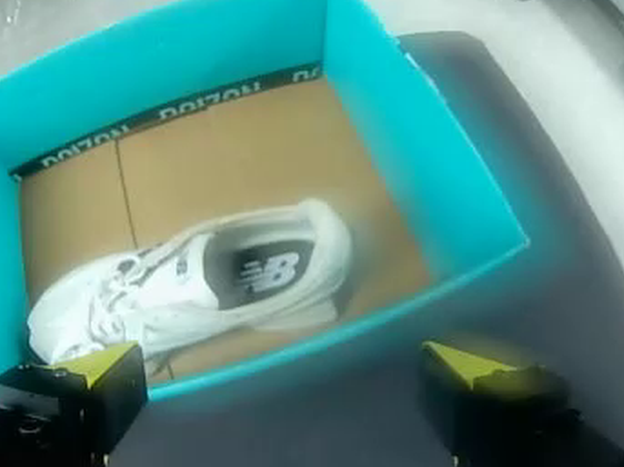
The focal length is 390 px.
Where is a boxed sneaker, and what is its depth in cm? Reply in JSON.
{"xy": [199, 288], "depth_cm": 22.8}
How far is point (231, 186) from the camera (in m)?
0.381
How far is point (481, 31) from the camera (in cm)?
155.0
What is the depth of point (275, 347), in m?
0.319
